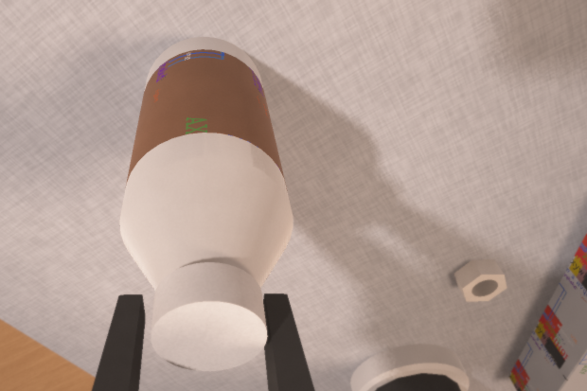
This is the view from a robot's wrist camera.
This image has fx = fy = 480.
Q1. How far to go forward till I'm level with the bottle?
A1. 10 millimetres

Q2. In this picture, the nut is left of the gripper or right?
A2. right

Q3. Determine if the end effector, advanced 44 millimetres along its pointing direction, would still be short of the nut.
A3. yes

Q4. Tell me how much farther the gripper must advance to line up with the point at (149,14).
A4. 120 millimetres

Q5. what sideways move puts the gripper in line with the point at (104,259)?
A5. 64 millimetres left

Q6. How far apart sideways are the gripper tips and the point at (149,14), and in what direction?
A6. 22 millimetres left

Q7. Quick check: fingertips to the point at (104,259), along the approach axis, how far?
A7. 115 millimetres

